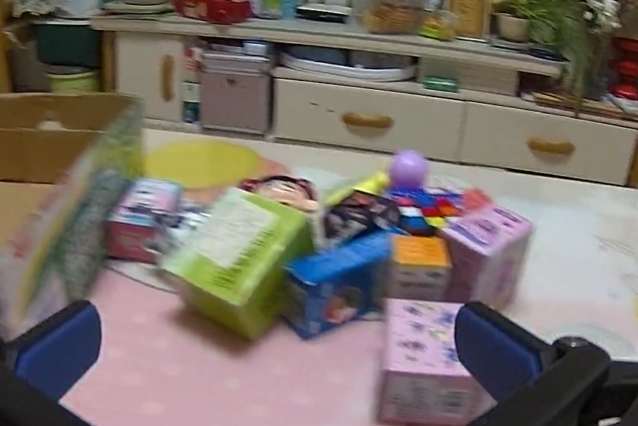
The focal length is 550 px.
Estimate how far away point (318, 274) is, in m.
0.32
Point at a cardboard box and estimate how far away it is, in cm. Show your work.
Location: (228, 268)
Edges: (193, 232), (284, 280)
Size in the image = sqrt((284 - 193)**2 + (280 - 232)**2) = 103 px
Actual size ~ 6.2 cm
Depth = focal length * actual size / size in the image = 550 * 6.2 / 103 = 33.1 cm
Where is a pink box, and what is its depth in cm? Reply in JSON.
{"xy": [487, 242], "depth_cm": 31.8}
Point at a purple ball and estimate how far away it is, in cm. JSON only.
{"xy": [406, 169], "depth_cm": 43.4}
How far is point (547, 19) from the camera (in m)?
1.29
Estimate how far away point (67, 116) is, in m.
0.44
